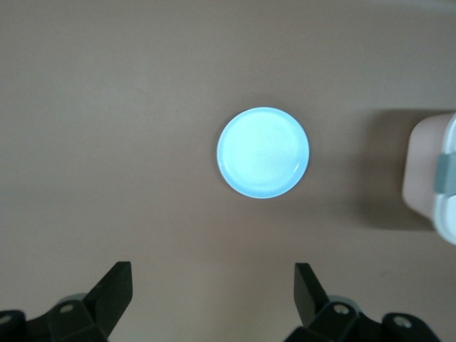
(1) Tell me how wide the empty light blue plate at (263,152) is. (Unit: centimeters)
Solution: 18.9 cm
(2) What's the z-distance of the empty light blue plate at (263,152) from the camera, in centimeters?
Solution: 57.7 cm
